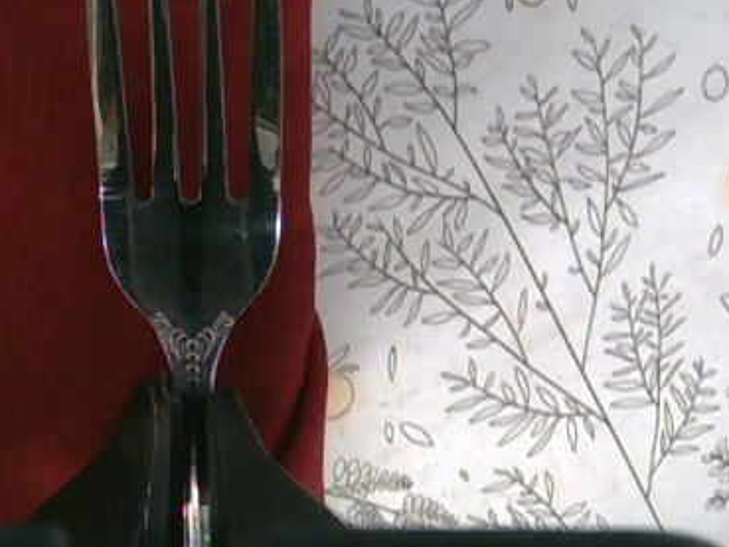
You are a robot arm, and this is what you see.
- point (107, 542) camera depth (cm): 7.5
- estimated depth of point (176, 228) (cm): 11.9
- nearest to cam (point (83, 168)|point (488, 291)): point (83, 168)
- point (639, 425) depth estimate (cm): 20.2
